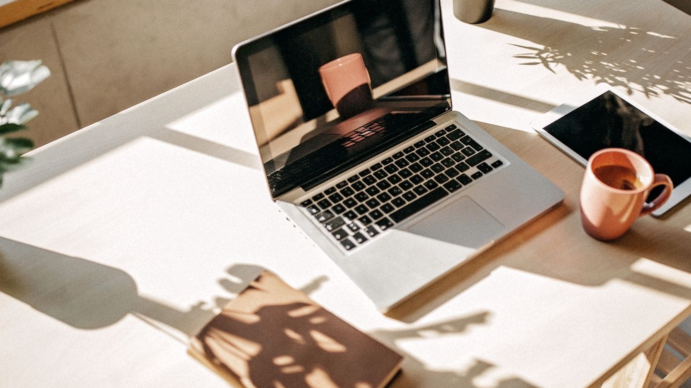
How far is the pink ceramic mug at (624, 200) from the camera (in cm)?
92.7
